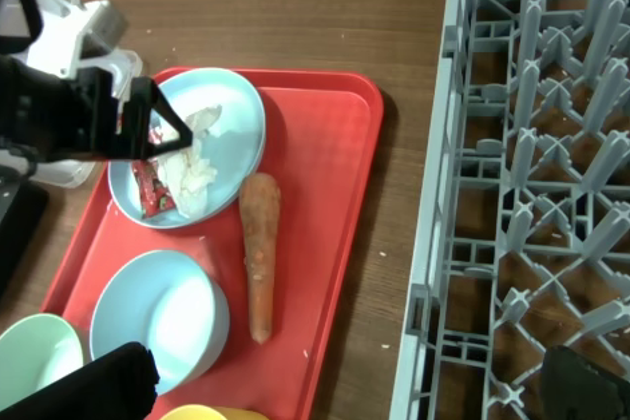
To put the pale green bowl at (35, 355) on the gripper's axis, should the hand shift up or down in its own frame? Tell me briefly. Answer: You'd move down.
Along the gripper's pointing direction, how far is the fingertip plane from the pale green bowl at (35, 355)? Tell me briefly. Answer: Approximately 23.7 cm.
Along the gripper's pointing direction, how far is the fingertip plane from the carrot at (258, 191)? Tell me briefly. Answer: Approximately 27.7 cm.
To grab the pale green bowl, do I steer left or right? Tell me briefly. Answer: My answer: left.
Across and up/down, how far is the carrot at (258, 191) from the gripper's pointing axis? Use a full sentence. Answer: It's 7.7 cm left and 7.5 cm down in the gripper's frame.
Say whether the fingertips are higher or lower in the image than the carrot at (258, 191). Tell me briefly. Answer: In the image, the fingertips appear lower than the carrot at (258, 191).
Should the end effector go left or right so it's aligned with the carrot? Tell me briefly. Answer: Confirmed: left.
